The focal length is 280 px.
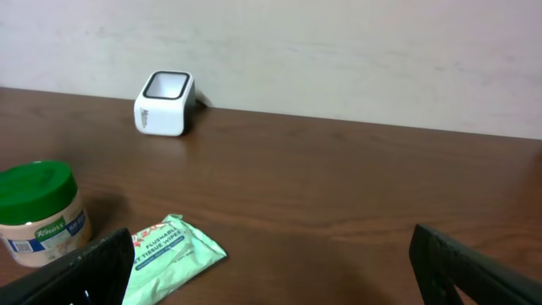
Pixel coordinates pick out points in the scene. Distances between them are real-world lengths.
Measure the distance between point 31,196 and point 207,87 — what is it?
424mm

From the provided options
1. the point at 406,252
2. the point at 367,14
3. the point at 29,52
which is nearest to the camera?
the point at 406,252

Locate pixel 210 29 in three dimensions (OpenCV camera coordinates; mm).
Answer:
(-115, -241, 541)

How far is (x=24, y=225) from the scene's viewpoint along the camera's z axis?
8.84 inches

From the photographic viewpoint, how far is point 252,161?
1.443ft

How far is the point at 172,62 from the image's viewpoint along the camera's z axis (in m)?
0.582

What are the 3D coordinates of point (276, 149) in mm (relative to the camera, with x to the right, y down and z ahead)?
(14, -3, 477)

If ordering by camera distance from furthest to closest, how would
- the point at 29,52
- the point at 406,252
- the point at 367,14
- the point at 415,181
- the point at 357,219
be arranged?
the point at 29,52 > the point at 367,14 > the point at 415,181 > the point at 357,219 > the point at 406,252

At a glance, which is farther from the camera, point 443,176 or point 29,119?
point 29,119

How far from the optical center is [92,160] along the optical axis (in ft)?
1.353

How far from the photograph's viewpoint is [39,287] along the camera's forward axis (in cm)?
6.1

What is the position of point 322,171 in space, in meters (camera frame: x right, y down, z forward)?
(0.084, 0.031, 0.429)

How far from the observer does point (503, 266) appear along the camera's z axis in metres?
0.067

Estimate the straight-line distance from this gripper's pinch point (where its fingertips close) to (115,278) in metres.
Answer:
0.048

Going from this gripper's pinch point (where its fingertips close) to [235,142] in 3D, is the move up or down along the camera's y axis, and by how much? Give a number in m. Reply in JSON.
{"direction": "up", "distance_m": 0.050}

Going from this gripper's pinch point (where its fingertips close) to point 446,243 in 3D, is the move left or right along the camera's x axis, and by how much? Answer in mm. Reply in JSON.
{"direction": "right", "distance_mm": 51}

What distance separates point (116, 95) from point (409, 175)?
0.633 metres

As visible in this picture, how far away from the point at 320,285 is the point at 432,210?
20.7 cm

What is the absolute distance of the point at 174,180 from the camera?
38.5cm

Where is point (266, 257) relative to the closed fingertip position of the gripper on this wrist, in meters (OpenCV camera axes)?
(-0.002, 0.076, 0.190)

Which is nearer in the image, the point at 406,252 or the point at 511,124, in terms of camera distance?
the point at 406,252

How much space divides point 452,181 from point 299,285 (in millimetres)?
319

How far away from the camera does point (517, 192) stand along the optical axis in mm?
416

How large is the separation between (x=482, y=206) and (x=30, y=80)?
92.8 cm

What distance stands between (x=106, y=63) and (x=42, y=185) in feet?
1.496

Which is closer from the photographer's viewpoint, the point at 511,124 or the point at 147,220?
the point at 147,220

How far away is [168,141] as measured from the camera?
0.478 m
